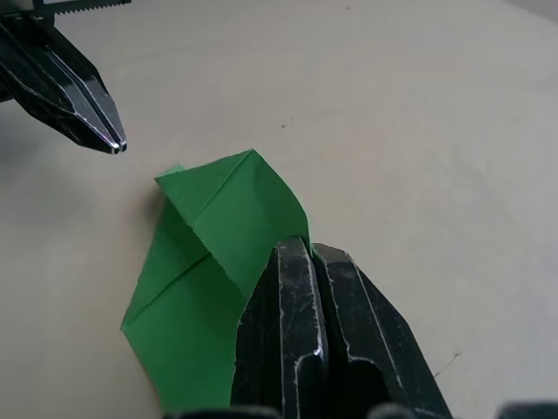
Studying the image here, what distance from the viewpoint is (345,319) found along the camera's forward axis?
0.06m

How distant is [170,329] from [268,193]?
2.57 inches

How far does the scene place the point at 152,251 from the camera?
17.5cm

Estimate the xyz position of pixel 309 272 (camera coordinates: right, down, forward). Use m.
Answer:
(0.006, 0.012, 0.074)

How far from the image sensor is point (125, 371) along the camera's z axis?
0.14 meters

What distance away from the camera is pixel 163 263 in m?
0.17

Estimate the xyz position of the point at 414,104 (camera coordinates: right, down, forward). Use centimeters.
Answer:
(7.8, -6.0, 21.3)

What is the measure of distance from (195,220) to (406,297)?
8.6cm

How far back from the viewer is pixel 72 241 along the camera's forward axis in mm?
191

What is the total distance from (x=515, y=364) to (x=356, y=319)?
0.09 metres

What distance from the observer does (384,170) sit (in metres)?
0.18

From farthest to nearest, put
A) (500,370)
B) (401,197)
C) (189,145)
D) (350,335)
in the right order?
(189,145) > (401,197) > (500,370) > (350,335)

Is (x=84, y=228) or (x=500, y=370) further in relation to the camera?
(x=84, y=228)

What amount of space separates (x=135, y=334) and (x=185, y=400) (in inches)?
1.49

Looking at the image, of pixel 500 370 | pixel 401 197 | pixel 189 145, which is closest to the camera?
pixel 500 370

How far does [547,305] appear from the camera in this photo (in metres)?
0.13

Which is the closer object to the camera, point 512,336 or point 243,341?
point 243,341

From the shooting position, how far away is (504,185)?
0.17m

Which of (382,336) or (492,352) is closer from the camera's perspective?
(382,336)

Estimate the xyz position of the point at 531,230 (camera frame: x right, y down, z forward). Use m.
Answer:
(0.104, 0.008, 0.152)

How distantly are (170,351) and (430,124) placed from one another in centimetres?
16.8

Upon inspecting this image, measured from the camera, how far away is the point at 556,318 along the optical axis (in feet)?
0.42

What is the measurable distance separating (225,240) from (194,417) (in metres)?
0.09
